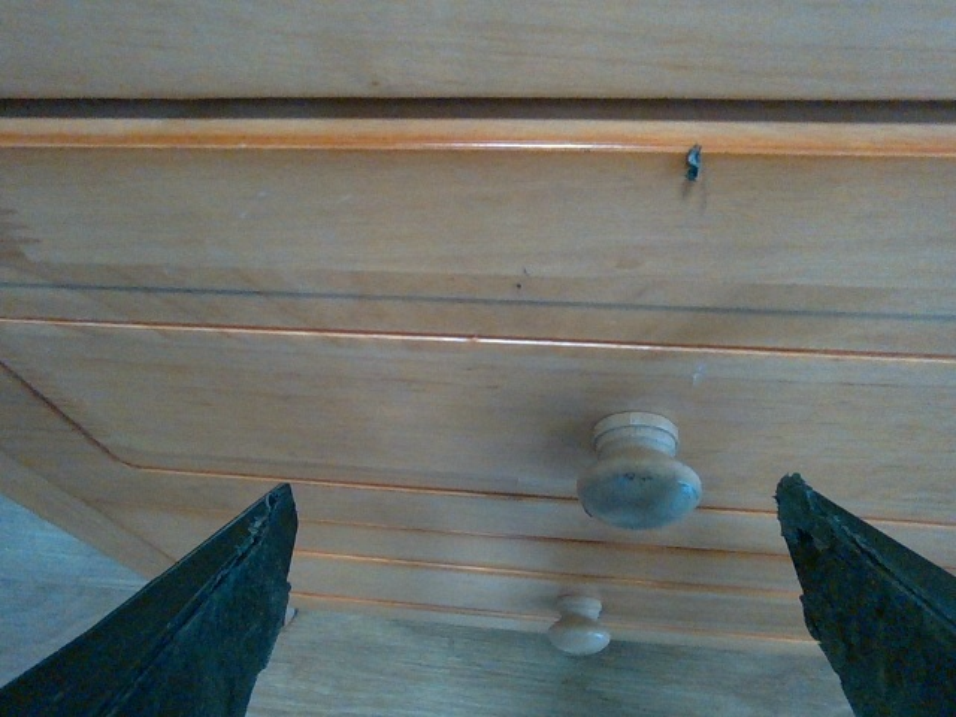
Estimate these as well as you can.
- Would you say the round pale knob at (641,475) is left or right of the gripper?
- Right, that's it.
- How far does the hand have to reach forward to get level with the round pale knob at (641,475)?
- Roughly 1.7 cm.
